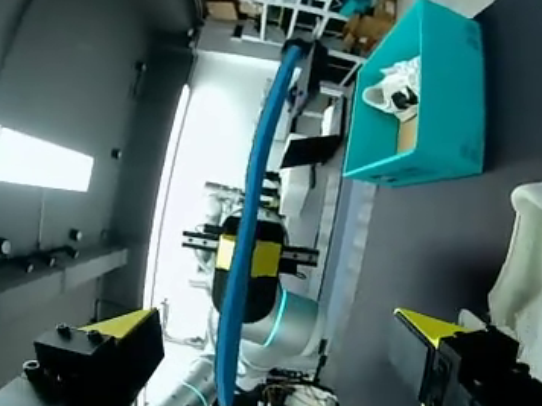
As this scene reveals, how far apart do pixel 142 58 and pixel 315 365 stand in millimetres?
4935

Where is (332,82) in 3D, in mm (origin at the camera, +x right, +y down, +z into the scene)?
(865, -1695, 4231)

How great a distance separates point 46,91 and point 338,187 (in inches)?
117.54

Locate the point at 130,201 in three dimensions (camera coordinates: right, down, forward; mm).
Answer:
(-2237, -18, 4744)

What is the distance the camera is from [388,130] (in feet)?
2.592

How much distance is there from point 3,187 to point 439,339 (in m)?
3.206

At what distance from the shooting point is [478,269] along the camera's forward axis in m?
0.410

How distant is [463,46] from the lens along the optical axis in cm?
43.5

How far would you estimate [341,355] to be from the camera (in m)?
0.908

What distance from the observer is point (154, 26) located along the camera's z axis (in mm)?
4400

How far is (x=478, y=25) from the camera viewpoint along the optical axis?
442 millimetres

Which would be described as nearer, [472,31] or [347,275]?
[472,31]

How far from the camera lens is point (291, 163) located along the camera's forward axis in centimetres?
166.5

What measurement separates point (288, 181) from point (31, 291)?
2.491 m

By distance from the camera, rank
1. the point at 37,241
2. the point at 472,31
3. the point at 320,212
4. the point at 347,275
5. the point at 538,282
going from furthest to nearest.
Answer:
1. the point at 37,241
2. the point at 320,212
3. the point at 347,275
4. the point at 472,31
5. the point at 538,282

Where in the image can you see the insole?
[258, 190]

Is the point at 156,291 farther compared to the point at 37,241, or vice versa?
the point at 156,291

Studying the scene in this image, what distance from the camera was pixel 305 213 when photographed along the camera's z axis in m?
2.021
